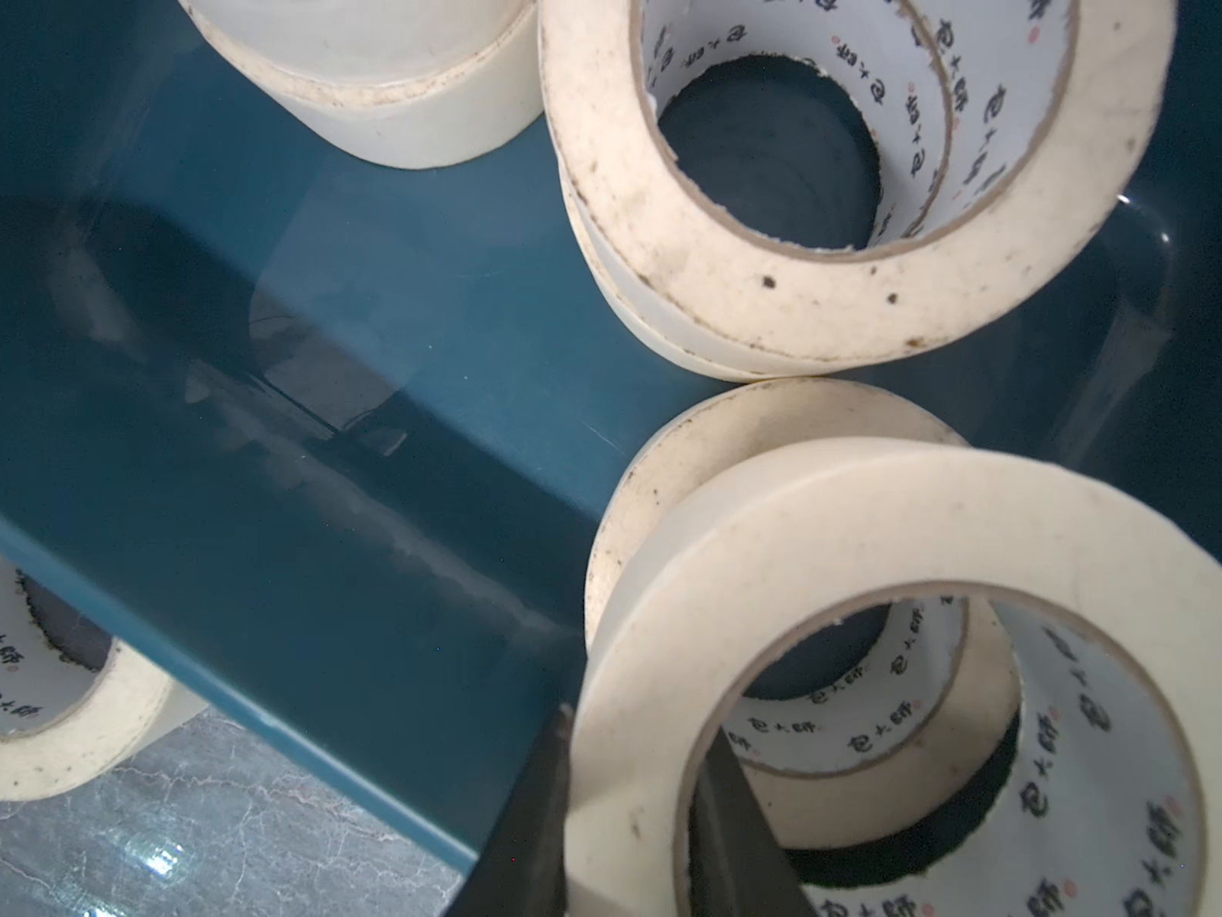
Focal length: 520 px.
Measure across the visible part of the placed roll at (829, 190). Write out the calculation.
True size ~ 10.4 cm
Opposite edges: (565, 190), (1119, 190)
Size in the image = 1119 - 565 = 554 px
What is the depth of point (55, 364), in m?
0.156
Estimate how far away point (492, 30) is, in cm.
12.9
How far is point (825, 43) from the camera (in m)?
0.152
